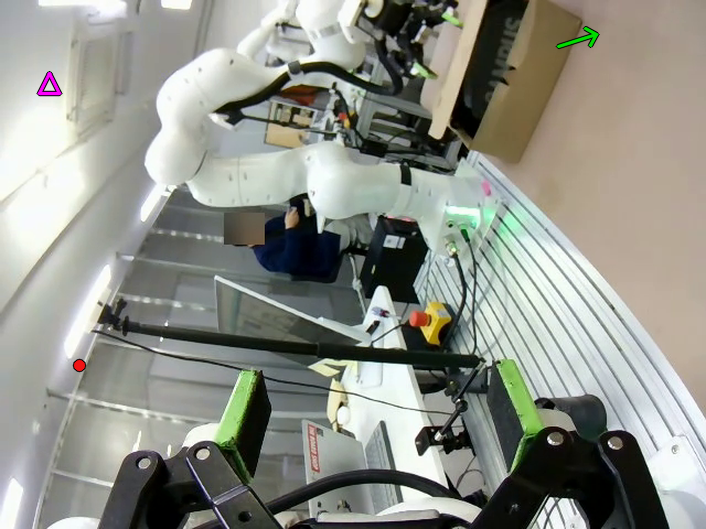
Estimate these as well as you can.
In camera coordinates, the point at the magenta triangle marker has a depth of 1.6m.
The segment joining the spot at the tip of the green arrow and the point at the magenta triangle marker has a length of 2.5m.
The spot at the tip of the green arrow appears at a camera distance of 0.4m.
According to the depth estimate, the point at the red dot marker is 2.6m from the camera.
